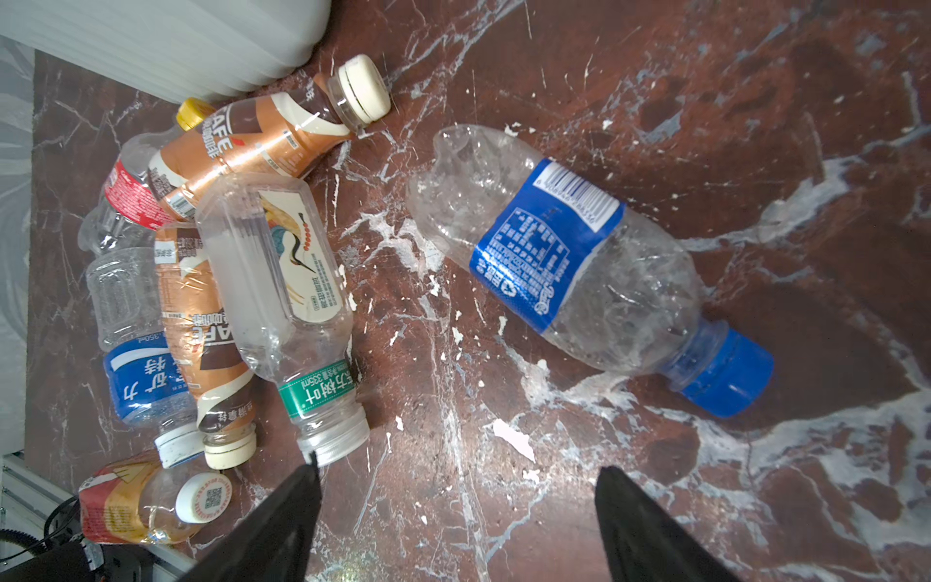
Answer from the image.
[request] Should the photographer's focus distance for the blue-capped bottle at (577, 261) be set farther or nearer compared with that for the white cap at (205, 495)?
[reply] nearer
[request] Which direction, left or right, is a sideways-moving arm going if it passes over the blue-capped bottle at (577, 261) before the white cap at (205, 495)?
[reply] left
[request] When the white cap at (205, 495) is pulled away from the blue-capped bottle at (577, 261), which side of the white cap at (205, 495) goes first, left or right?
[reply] left
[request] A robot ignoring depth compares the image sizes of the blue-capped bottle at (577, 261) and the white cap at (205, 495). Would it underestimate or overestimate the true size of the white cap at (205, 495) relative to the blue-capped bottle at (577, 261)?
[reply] underestimate
